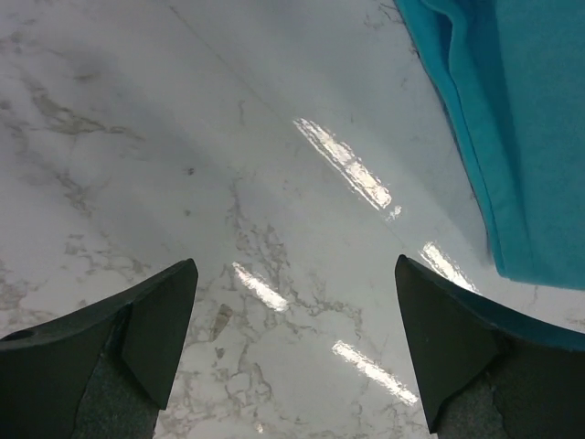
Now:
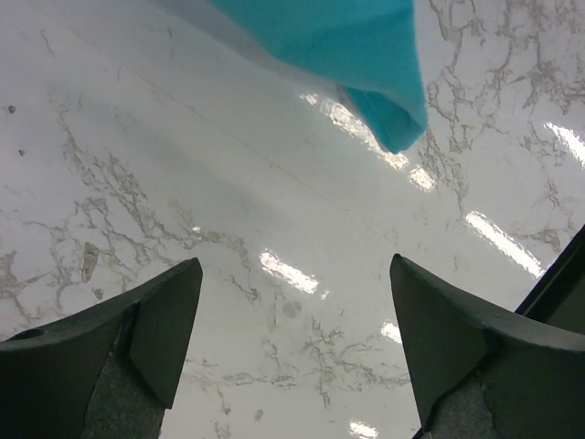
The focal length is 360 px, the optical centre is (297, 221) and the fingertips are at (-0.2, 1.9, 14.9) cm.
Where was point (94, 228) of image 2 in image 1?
[234, 290]
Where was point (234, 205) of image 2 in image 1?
[363, 279]
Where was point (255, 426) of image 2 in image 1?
out of view
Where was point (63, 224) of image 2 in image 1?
[206, 285]
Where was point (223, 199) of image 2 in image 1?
[355, 273]
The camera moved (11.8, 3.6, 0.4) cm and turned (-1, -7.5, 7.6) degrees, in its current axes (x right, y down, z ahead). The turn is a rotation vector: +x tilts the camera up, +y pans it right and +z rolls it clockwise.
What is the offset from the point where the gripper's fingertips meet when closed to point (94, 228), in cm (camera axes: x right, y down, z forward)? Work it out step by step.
Same point in image 1: (234, 290)
Lens distortion: small
Without the rotation = (234, 290) rotated by (1, 7.5, -7.6) degrees = (291, 287)
Parallax in x = 291 - 94 = 197 px
Pixels from centre = 291 - 297 = -6 px
Depth = (focal length * move right - pixels from centre * move ahead) / parallax = (360 * 11.8 - (-6) * 0.4) / 197 = (4248 - (-2.4)) / 197 = 4250.4 / 197 = 21.6 cm
Right of the camera = (x - centre x) * depth / focal length = (94 - 297) * 21.6 / 360 = -12.2 cm
Down from the camera = (y - centre y) * depth / focal length = (228 - 221) * 21.6 / 360 = 0.4 cm
From the fingertips = (right, down, depth) - fingertips = (-12.2, 0.4, 21.6) - (-0.2, 1.9, 14.9) = (-12.0, -1.5, 6.7) cm
Between the fingers? no
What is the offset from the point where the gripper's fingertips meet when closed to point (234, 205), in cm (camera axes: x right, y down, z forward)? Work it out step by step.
Same point in image 1: (363, 279)
Lens distortion: small
Without the rotation = (363, 279) rotated by (1, 7.5, -7.6) degrees = (420, 262)
Parallax in x = 420 - 234 = 186 px
Pixels from centre = 420 - 297 = 123 px
Depth = (focal length * move right - pixels from centre * move ahead) / parallax = (360 * 11.8 - 123 * 0.4) / 186 = (4248 - 49.2) / 186 = 4198.8 / 186 = 22.6 cm
Right of the camera = (x - centre x) * depth / focal length = (234 - 297) * 22.6 / 360 = -4.0 cm
Down from the camera = (y - centre y) * depth / focal length = (205 - 221) * 22.6 / 360 = -1.0 cm
From the fingertips = (right, down, depth) - fingertips = (-4.0, -1.0, 22.6) - (-0.2, 1.9, 14.9) = (-3.8, -2.9, 7.7) cm
Between the fingers? no
